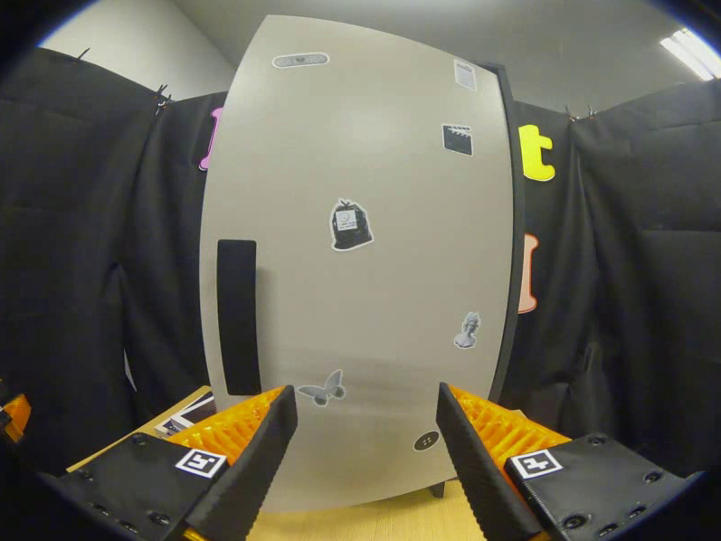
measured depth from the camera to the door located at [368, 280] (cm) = 28.5
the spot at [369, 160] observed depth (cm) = 27.5
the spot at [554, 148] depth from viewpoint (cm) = 88.2
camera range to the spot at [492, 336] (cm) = 33.9
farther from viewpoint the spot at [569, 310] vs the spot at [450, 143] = spot at [569, 310]
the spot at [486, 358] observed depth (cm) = 33.9
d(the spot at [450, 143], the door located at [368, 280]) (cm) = 20.6
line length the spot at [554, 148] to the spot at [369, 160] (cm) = 106.6
